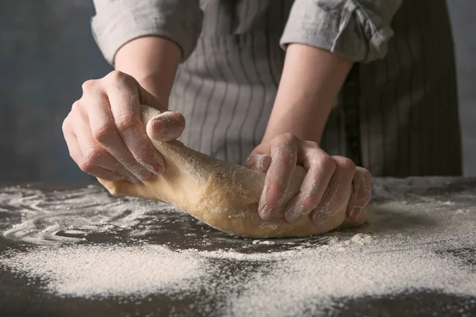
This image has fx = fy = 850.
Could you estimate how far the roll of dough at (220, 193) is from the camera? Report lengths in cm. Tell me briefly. Along the camera's viewing axis, the roll of dough at (220, 193) is 72.1 centimeters out.
